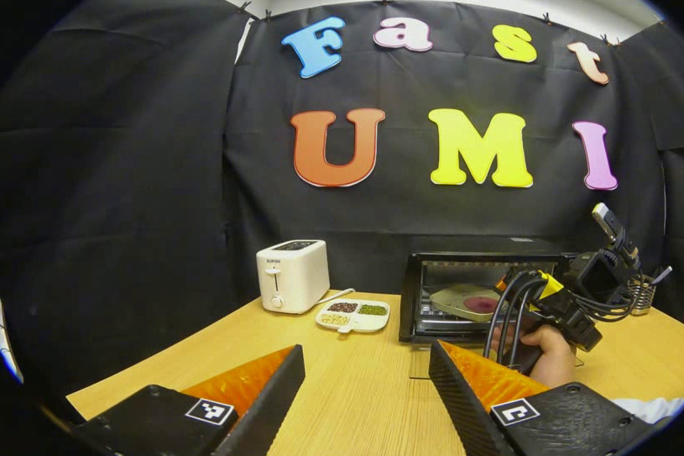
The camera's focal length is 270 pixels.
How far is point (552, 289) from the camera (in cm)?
24.0
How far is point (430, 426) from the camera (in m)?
0.234
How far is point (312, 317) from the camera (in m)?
0.559
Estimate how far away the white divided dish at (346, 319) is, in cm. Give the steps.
Actual span ~ 15.7 cm
Opposite edges: (315, 315), (388, 315)
Span in the image = 388 - 315 = 73 px
Distance from the camera = focal length * actual span / span in the image = 270 * 15.7 / 73 = 58.1 cm
